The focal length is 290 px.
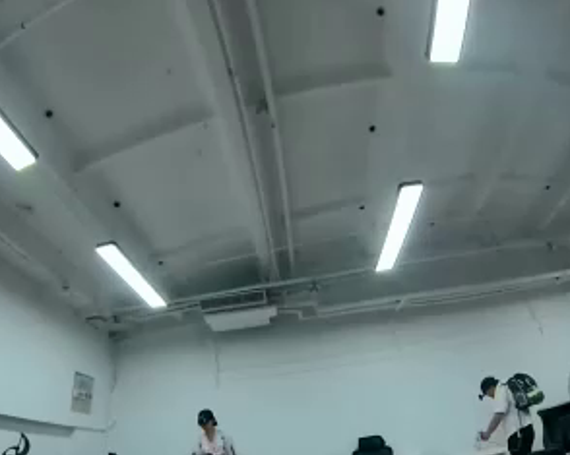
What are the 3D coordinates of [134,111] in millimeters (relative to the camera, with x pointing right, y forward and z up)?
(-1113, 2156, 973)

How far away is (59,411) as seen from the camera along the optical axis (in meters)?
2.379

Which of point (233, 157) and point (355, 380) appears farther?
point (355, 380)

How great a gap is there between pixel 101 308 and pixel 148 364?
1.246 m

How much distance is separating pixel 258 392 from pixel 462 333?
304.9cm

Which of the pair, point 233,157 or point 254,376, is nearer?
point 233,157

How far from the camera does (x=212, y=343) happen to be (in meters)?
4.037

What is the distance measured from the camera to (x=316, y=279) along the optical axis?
3.422 meters

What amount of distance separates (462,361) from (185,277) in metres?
4.051

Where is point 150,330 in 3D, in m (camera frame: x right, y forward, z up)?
(-2.186, 4.221, -1.610)

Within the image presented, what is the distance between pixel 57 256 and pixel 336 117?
3.257 metres

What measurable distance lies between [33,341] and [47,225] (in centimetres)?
142.2

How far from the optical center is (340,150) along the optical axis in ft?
10.035

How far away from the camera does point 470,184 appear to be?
12.154 feet

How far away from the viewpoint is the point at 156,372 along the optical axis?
3745 millimetres

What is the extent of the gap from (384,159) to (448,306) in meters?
2.467

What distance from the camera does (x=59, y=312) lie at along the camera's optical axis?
300.3 cm

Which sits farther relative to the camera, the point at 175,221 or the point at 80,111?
the point at 175,221

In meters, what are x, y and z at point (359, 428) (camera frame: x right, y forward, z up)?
(1.070, 3.151, -2.444)

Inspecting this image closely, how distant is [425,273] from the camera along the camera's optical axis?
14.692ft

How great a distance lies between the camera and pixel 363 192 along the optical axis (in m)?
3.527
